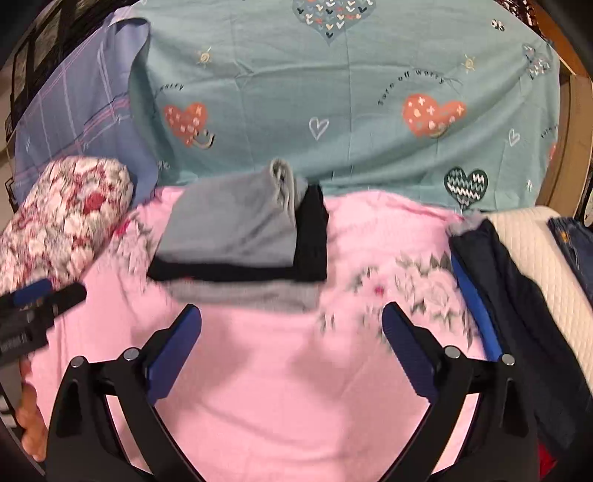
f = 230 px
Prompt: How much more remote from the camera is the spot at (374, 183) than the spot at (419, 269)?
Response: 13.3 cm

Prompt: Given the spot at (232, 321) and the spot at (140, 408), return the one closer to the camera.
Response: The spot at (140, 408)

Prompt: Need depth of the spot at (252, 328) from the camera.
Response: 31.5 cm

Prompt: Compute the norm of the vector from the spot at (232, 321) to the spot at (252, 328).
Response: 3.4 cm

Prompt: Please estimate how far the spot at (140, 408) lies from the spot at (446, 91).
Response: 61.4 cm

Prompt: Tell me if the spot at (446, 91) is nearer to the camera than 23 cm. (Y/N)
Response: N

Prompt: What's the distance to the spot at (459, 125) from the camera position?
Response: 37.8 cm

